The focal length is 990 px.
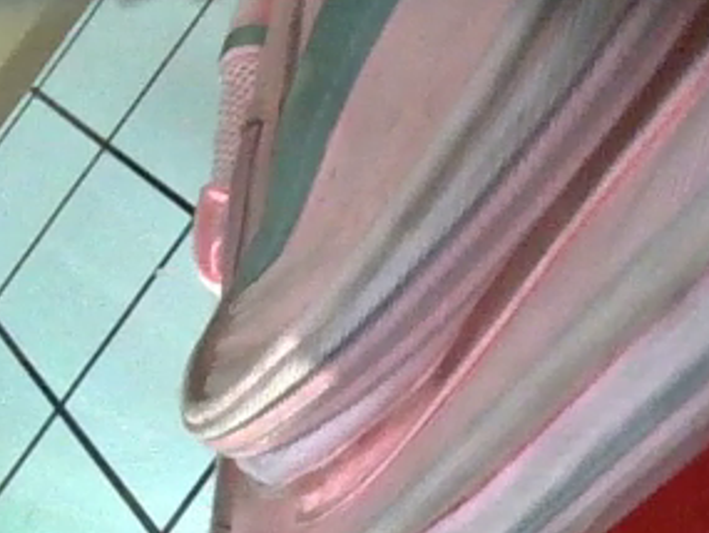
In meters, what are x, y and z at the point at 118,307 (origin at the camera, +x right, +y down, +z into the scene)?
(-0.100, 0.018, 0.430)

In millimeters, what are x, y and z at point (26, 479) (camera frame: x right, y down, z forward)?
(-136, 89, 412)

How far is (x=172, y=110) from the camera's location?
0.476 m

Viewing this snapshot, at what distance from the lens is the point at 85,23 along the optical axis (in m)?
0.577

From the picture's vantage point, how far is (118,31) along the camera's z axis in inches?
21.52

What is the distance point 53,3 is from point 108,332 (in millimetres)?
273

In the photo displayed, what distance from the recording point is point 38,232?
50.0cm

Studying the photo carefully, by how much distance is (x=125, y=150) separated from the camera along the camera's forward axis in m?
0.485

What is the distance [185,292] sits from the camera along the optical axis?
1.329 ft

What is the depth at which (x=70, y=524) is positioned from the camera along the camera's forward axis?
1.247ft

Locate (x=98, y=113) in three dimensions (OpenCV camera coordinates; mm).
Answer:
(-127, -75, 518)

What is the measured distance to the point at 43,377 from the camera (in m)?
0.439

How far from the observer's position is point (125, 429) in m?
0.387
